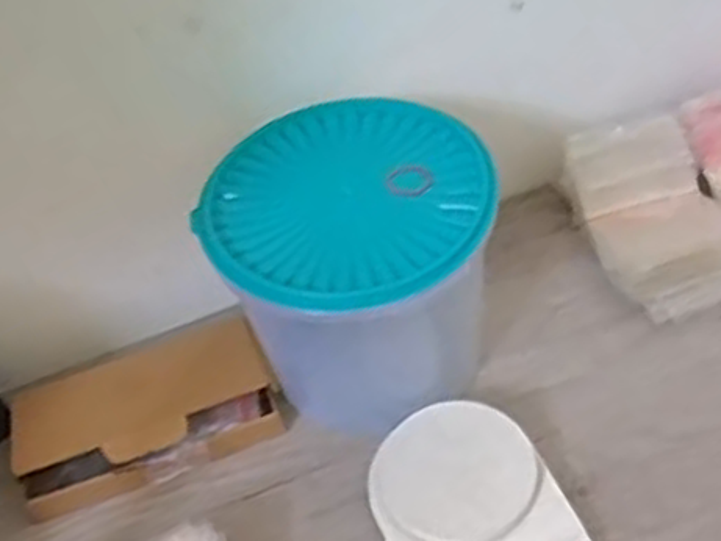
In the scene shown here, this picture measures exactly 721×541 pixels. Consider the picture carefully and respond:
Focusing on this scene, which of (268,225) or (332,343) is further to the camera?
(332,343)

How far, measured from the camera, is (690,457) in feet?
2.528

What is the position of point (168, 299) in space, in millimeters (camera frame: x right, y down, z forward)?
(-164, 25, 880)

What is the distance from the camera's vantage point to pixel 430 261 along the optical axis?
68.6 centimetres

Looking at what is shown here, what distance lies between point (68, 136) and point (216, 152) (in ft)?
0.361

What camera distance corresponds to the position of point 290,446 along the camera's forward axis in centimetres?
80.6

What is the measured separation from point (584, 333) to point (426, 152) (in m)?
0.217

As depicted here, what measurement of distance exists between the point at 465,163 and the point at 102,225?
11.53 inches

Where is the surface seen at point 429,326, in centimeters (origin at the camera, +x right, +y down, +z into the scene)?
(5.3, 4.3, 78.6)

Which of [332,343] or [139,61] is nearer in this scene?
[139,61]

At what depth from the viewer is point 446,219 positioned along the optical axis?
0.702 m

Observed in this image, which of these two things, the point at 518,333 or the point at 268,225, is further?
the point at 518,333

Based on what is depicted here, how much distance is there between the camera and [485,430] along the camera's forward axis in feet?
2.503

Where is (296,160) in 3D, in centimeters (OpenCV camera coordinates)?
(-4.8, -8.2, 76.8)

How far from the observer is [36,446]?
79.1 centimetres

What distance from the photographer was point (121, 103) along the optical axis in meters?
0.746

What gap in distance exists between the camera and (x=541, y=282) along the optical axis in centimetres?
88.9

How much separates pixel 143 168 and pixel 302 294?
0.636 feet

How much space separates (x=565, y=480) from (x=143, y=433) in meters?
0.323

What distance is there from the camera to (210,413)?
0.799 metres

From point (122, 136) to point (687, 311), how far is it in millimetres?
467
